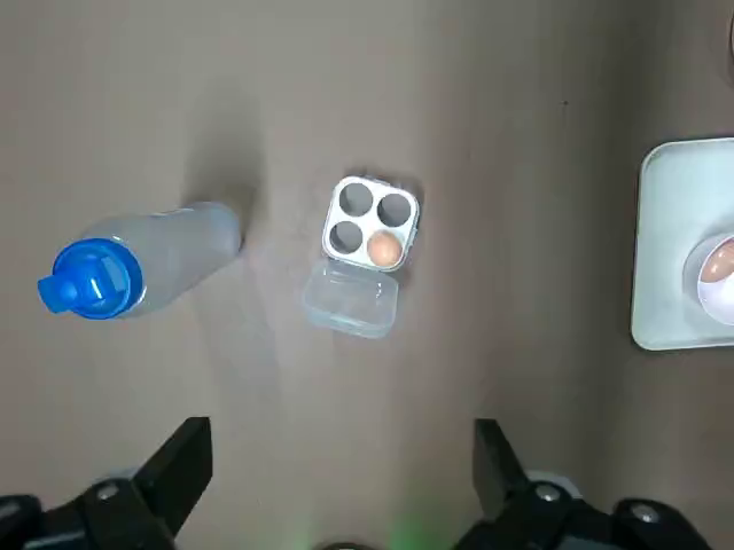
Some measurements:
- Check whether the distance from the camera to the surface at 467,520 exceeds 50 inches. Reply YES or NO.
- NO
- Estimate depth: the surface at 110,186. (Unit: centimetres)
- The surface at 110,186 sits about 56.0 centimetres away.
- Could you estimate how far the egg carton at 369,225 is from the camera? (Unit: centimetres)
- 53.8 centimetres, roughly.
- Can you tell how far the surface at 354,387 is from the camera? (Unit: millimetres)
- It's 619 millimetres away.
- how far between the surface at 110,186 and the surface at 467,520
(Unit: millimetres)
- 684 millimetres or so.
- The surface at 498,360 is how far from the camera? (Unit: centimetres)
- About 60.5 centimetres.
